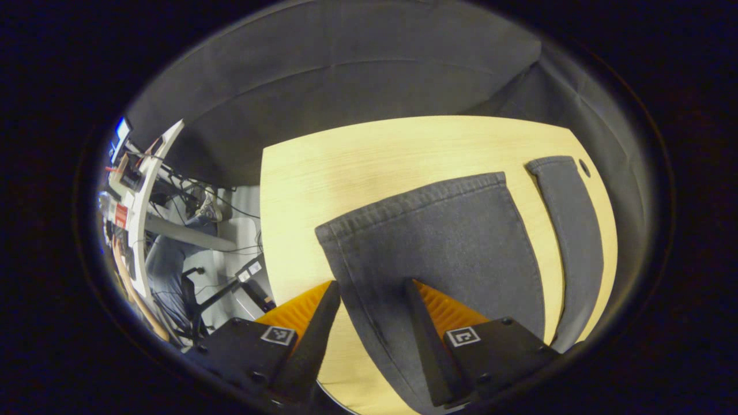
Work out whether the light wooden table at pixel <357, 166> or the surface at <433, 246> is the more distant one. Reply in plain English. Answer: The light wooden table at pixel <357, 166>, by depth.
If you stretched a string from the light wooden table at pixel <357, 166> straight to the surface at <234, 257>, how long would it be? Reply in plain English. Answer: That's roughly 120 cm.
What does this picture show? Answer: A fisheye view of a gripper over dark grey fabric, which looks like trousers, laid on a pale wooden tabletop.
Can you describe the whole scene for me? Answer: A two-jawed gripper with black and orange fingers reaches over a light wooden table with dark grey fabric lying on it. Dark cloth hangs behind the table. On the left, someone in blue trousers sits by a white desk with cables and other clutter.
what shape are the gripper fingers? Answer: Tapered, roughly triangular wedges
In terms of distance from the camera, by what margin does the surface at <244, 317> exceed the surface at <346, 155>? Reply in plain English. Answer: My estimate is 64 cm.
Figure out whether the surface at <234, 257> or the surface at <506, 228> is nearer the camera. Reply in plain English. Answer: The nearer one is the surface at <506, 228>.
